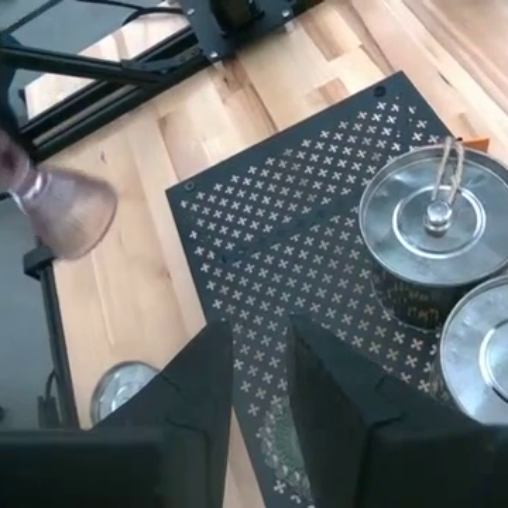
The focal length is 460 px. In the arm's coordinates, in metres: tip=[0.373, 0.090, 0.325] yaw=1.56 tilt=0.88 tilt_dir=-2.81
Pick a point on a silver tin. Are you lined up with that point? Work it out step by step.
Silver tin: pixel (445, 240)
Spot straight below the gripper: (375, 437)
Offset right in the image ≈ 0.059 m
Offset up in the image ≈ 0.073 m
Image right, in the arm's axes = (cos(yaw), sin(yaw)) = (cos(1.56), sin(1.56)) = (0.011, 1.000)
Image up, in the arm's axes = (-sin(yaw), cos(yaw)) = (-1.000, 0.011)
Move = offset right × image right + offset up × image up = 0.059 × (0.011, 1.000) + 0.073 × (-1.000, 0.011) = (-0.072, 0.060) m
Target = tip + move = (0.373, 0.090) + (-0.072, 0.060) = (0.301, 0.150) m
Length of the move = √((-0.072)² + 0.060²) = 0.094 m
Lined up (within 0.02 m)? 0.094 ≥ 0.02, so no
